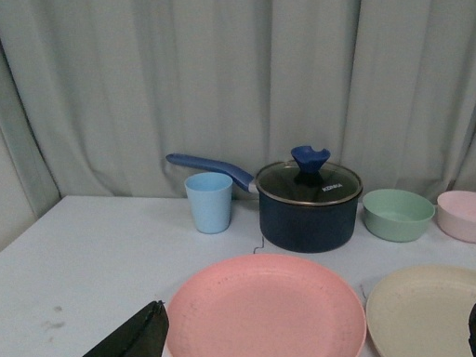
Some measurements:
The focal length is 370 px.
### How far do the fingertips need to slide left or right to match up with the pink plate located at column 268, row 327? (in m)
0.019 metres left

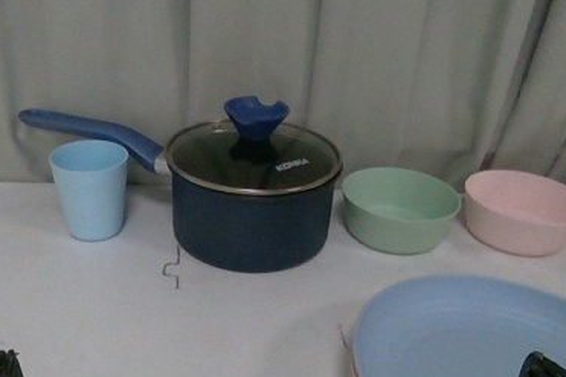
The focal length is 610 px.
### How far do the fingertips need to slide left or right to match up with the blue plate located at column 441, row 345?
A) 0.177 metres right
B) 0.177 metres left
A

